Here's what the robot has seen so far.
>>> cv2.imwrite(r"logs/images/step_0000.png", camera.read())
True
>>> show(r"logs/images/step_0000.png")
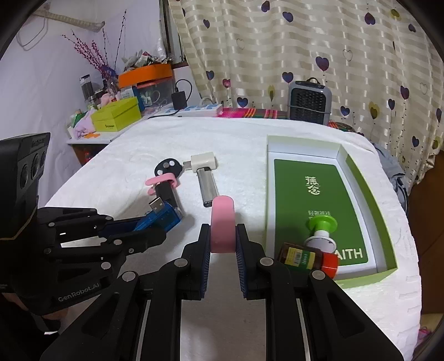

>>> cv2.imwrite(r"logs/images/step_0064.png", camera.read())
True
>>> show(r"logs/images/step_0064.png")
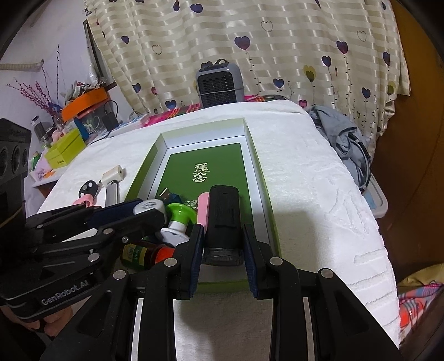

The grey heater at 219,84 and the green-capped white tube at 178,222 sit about 345 millimeters from each other.
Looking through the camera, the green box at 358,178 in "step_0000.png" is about 190 millimeters away.
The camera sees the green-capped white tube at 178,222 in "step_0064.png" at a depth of 144 millimeters.
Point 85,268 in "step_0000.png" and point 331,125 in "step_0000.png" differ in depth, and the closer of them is point 85,268 in "step_0000.png".
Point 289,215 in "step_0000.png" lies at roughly 194 millimeters from the camera.
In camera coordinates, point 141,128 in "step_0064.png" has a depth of 453 millimeters.
